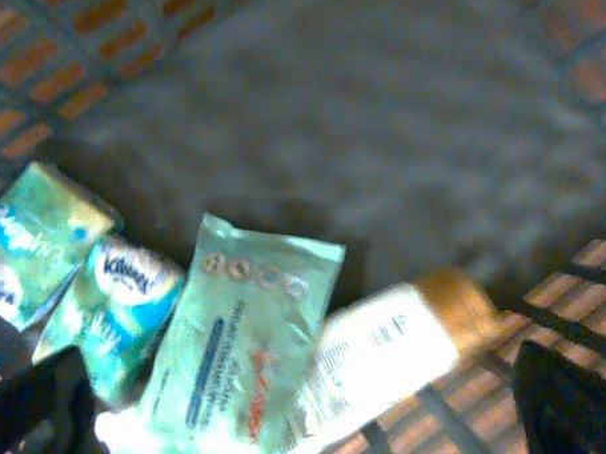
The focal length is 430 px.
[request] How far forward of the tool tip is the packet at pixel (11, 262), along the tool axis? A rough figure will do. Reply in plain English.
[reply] 11 cm along the approach axis.
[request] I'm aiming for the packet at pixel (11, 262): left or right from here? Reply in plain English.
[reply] I'd say left.
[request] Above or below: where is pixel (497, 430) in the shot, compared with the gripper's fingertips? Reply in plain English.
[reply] Pixel (497, 430) appears below the gripper's fingertips in the shot.
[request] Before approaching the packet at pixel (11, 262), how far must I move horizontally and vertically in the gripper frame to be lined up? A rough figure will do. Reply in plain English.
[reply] It's 15 cm left and 4 cm down in the gripper's frame.
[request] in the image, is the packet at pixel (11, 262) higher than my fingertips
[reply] Yes.
